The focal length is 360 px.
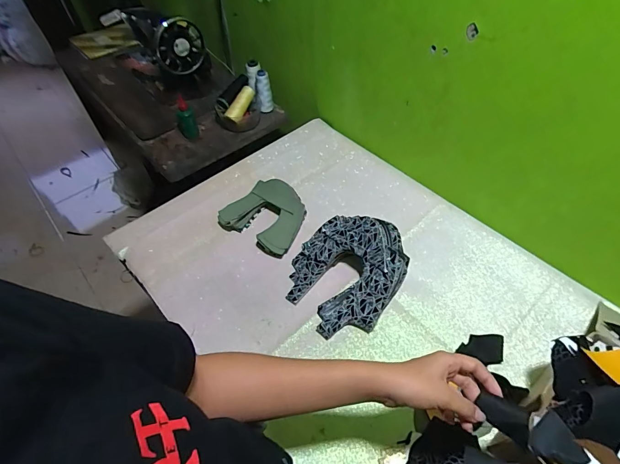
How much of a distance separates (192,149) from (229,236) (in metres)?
0.319

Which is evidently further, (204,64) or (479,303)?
(204,64)

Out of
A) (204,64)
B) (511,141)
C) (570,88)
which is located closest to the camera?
(570,88)

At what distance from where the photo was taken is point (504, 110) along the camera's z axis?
61.9cm

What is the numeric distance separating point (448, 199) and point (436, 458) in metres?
0.511

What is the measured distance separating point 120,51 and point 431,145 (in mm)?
1021

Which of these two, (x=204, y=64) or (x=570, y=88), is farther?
(x=204, y=64)

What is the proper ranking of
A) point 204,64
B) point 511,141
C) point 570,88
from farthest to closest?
point 204,64 → point 511,141 → point 570,88

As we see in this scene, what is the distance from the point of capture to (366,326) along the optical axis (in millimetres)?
612

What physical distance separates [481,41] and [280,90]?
64.4 cm

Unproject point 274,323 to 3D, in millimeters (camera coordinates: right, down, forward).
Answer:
(-63, 163, 637)

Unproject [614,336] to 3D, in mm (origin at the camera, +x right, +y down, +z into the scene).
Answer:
(417, 143, 492)

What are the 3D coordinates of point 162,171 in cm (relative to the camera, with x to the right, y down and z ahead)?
(-37.1, -15.1, 90.1)

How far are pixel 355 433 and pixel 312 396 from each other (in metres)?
0.203

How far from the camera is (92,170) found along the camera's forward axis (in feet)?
6.334

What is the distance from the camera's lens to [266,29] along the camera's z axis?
36.84 inches

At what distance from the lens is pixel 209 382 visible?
0.366m

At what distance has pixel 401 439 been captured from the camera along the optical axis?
51.5cm

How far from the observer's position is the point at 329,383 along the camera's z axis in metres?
0.376

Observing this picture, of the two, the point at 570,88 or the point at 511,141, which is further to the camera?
the point at 511,141

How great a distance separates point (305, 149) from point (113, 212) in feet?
4.055

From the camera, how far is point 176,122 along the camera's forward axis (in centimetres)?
95.7

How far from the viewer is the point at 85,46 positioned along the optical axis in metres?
1.180
